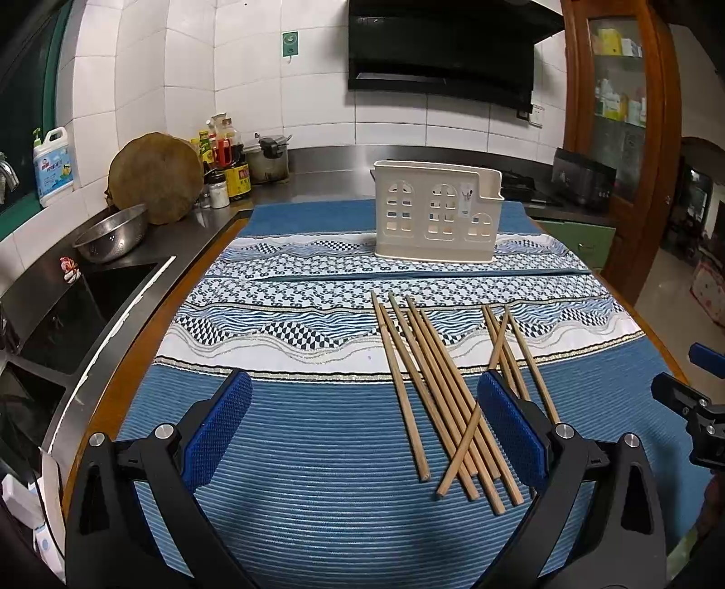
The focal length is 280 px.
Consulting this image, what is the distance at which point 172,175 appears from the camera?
627 mm

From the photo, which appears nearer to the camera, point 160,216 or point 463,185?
point 463,185

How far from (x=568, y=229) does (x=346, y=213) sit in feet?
2.882

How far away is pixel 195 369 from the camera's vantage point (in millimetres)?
249

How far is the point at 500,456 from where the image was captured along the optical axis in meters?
0.172

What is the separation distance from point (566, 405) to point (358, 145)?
4.055ft

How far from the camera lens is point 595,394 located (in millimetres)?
205

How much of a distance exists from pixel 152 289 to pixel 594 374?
679 millimetres

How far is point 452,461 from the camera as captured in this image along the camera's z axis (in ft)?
0.555

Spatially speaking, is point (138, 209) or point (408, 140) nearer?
point (138, 209)

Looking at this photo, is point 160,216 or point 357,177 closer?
point 160,216

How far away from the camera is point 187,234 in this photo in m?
0.615

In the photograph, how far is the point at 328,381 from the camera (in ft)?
0.812

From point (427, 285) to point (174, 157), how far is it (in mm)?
779

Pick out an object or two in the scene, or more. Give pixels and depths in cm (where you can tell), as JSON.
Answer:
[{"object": "chopsticks", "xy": [435, 390], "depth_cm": 23.1}, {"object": "blue cloth", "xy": [317, 476], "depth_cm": 17.3}, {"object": "dark counter", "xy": [317, 175], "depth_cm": 112.8}, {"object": "sink", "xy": [113, 290]}, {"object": "white holder", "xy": [437, 211], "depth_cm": 37.7}, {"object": "metal bowl", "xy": [111, 238]}]

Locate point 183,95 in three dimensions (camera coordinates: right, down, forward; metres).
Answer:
(-0.677, -0.736, 0.671)

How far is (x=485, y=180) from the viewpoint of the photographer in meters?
0.392

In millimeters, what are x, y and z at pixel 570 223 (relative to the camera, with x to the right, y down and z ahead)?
(796, -271, 847)
